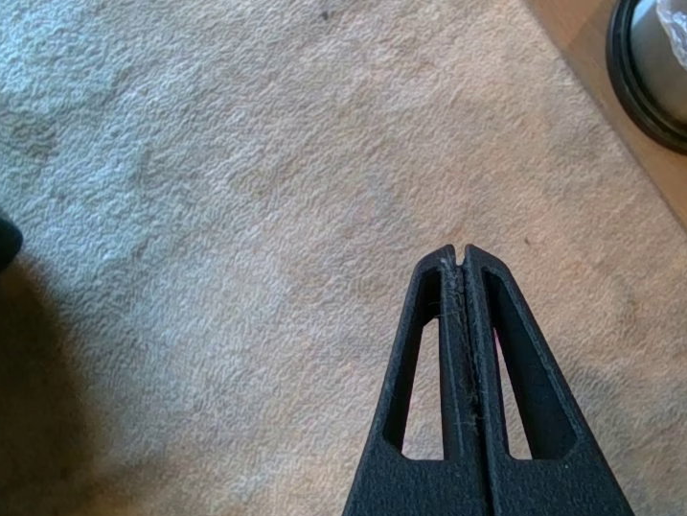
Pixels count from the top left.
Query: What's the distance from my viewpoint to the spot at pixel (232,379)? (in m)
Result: approximately 0.649 m
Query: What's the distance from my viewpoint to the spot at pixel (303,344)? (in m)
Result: approximately 0.647 m
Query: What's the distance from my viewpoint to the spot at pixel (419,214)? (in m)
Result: approximately 0.653 m
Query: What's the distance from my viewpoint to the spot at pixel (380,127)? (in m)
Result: approximately 0.667 m
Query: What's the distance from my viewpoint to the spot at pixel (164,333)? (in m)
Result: approximately 0.661 m
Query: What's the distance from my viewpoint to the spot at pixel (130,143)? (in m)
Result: approximately 0.688 m
